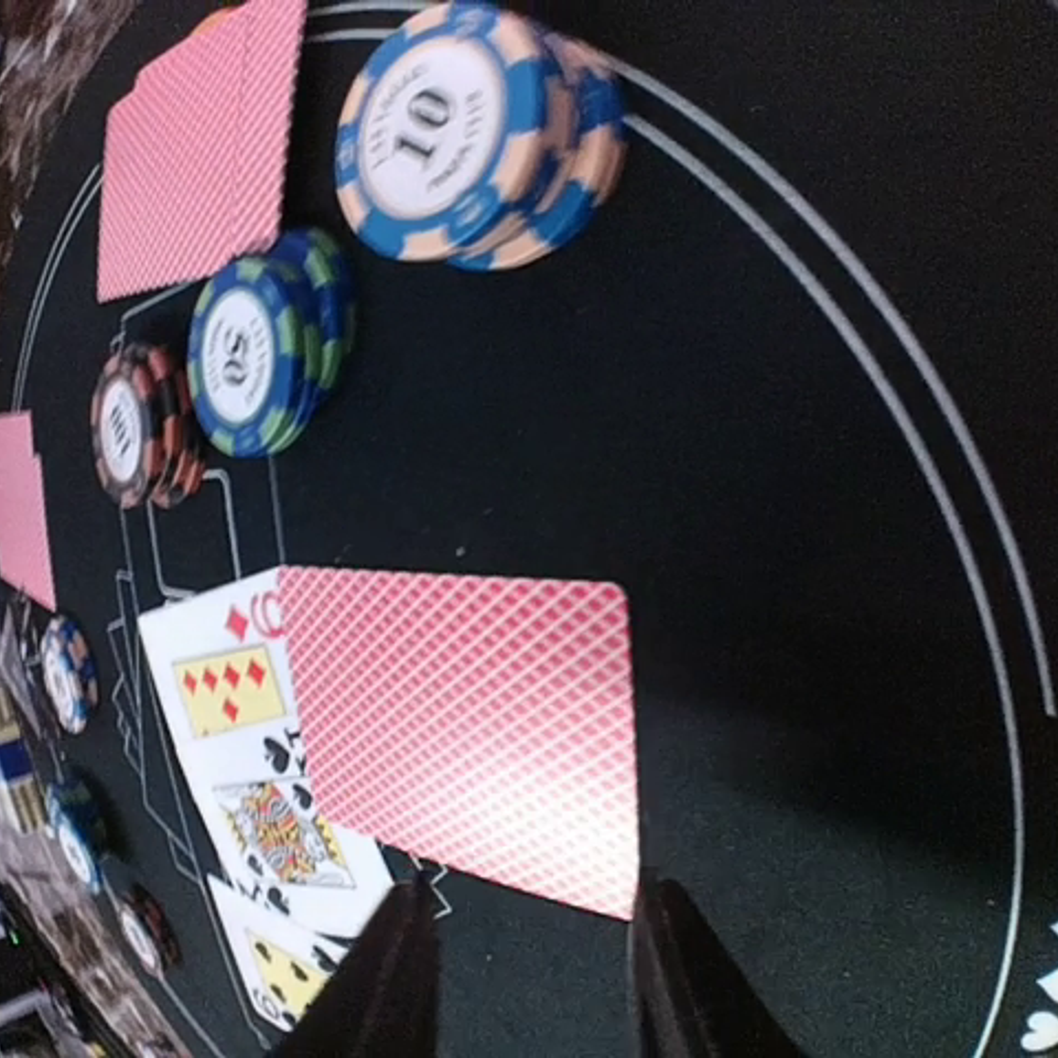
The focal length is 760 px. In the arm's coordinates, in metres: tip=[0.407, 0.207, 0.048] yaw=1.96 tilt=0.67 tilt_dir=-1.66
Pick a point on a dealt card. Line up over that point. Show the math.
Dealt card: at (281, 953)
Spot straight below the gripper: (644, 817)
Gap right in the picture ≈ -0.122 m
Gap up in the picture ≈ -0.096 m
Picture right, in the arm's axes = (cos(yaw), sin(yaw)) = (cos(1.96), sin(1.96)) = (-0.379, 0.925)
Picture up, in the arm's axes = (-sin(yaw), cos(yaw)) = (-0.925, -0.379)
Move = gap right * picture right + gap up * picture up = -0.122 * (-0.379, 0.925) + (-0.096) * (-0.925, -0.379) = (0.135, -0.076) m
New position = tip + move = (0.407, 0.207) + (0.135, -0.076) = (0.542, 0.131) m
Length of the move = sqrt(0.135^2 + (-0.076)^2) = 0.155 m
Already lined up (within 0.02 m)? 0.155 >= 0.02, so no
